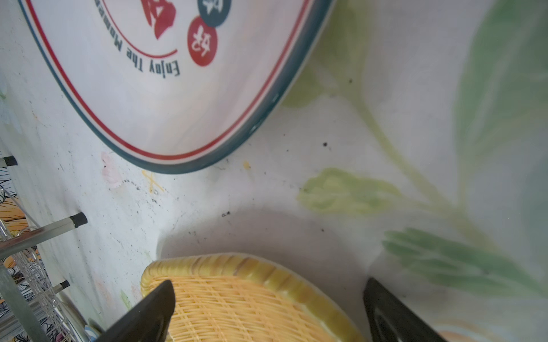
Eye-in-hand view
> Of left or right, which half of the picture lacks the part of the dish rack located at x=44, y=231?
right
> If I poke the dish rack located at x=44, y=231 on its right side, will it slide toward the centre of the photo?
no
